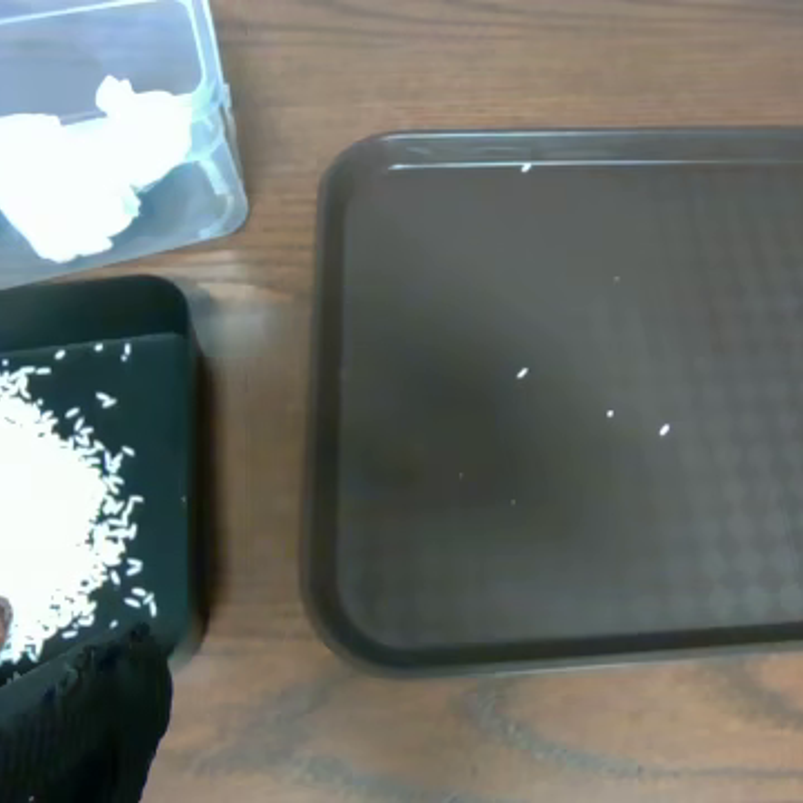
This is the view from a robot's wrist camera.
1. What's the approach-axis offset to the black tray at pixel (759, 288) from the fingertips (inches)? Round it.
about 13 inches
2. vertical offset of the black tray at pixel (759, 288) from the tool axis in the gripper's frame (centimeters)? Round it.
5 centimeters down
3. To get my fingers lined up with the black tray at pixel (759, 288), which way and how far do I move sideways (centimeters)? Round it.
14 centimeters to the right
